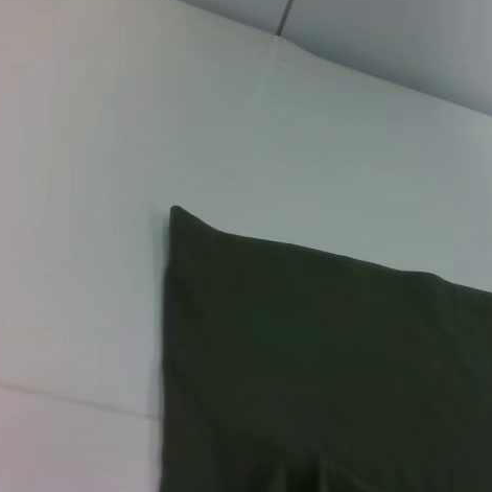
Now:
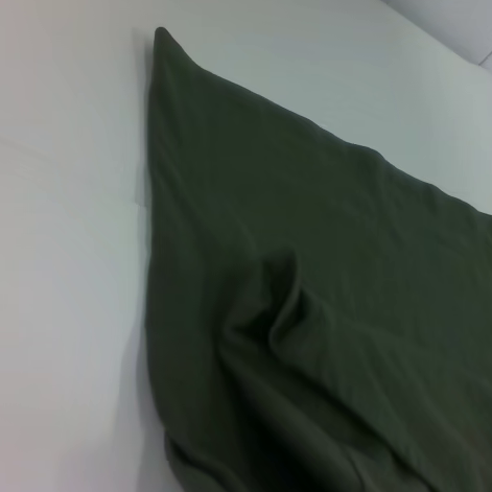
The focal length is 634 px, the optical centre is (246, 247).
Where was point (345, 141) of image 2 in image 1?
[394, 269]
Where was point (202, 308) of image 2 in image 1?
out of view
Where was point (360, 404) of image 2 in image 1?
out of view
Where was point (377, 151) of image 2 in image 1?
[435, 273]
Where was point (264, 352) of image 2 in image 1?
out of view
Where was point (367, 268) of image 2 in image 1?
[432, 428]
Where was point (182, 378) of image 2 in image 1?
out of view
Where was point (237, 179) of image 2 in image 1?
[265, 353]
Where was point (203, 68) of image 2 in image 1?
[225, 233]
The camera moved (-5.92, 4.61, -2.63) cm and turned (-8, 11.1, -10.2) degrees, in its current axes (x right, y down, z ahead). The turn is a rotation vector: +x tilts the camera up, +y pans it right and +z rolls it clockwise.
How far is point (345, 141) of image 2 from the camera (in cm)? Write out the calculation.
Same point in image 1: (394, 269)
Lens distortion: small
Without the rotation = (394, 269) rotated by (8, -11.1, 10.2) degrees = (271, 196)
Shift in x = 271 - 345 = -74 px
Pixels from centre = 271 - 246 = 25 px
Depth = (focal length * move right - pixels from centre * move ahead) / shift = (634 * (-5.92) - 25 * (-2.63)) / (-74) = (-3753.28 - (-65.75)) / (-74) = -3687.53 / (-74) = 49.8 cm
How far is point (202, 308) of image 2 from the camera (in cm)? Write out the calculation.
Same point in image 1: out of view, so can't triangulate
Estimated depth ~ 29.6 cm
